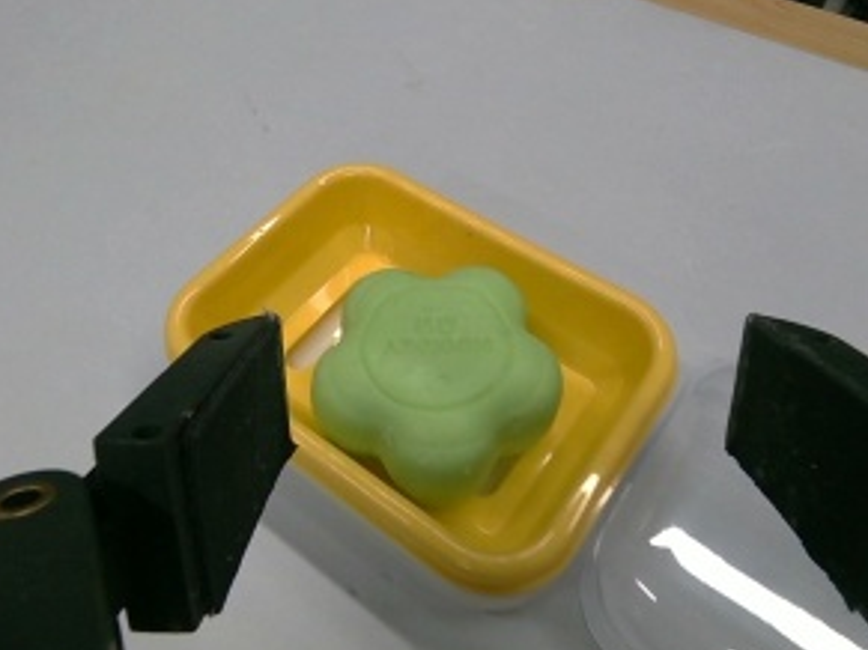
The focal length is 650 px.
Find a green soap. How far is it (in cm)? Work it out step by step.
Position in the image: (436, 377)
Opposite edges: (343, 304), (532, 440)
Apparent size = sqrt((532 - 343)^2 + (440 - 304)^2) = 233 px
Actual size: about 6.5 cm
Distance = focal length * actual size / apparent size = 650 * 6.5 / 233 = 18.1 cm
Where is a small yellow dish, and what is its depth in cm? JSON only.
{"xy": [612, 338], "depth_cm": 19.1}
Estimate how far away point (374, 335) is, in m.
0.172
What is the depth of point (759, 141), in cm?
27.2
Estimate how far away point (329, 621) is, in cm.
17.2
